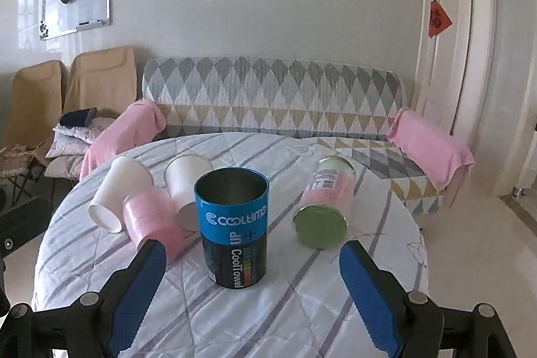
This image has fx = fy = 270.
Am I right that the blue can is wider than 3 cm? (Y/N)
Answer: Y
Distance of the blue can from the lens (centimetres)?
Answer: Approx. 21.6 cm
